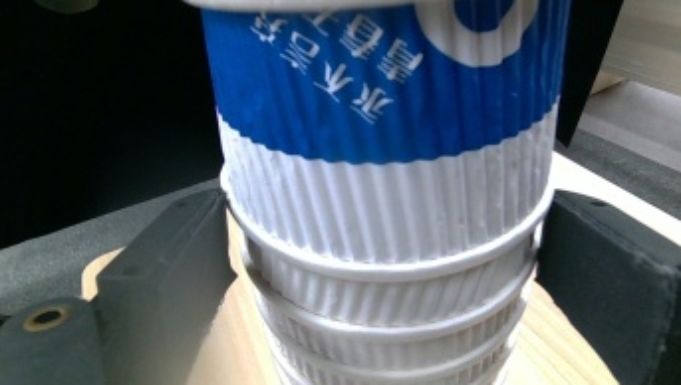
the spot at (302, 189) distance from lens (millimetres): 65
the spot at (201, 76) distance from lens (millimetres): 1226
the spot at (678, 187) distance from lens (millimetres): 1444
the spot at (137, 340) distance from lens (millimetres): 67
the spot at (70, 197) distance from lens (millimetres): 1326
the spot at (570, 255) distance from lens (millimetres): 84
